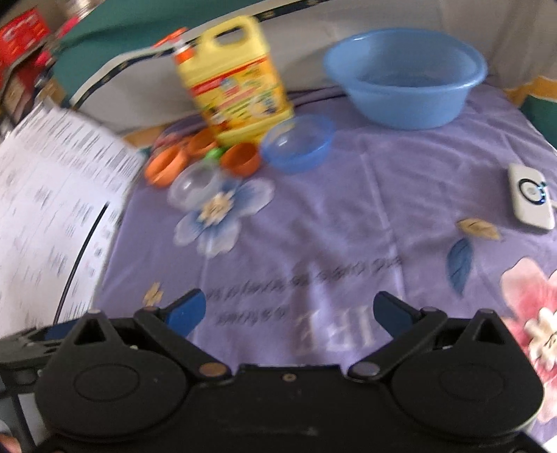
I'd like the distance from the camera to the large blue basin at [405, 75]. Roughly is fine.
414 mm

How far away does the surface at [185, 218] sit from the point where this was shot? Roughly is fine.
404 mm

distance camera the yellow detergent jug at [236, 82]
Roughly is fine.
366 mm

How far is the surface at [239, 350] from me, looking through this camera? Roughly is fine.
243 mm

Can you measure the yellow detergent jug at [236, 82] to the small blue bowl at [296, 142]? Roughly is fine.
139 mm

